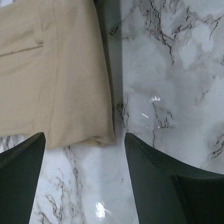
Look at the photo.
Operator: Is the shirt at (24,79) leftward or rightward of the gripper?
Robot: left
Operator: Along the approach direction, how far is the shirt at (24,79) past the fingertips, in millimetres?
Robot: 134
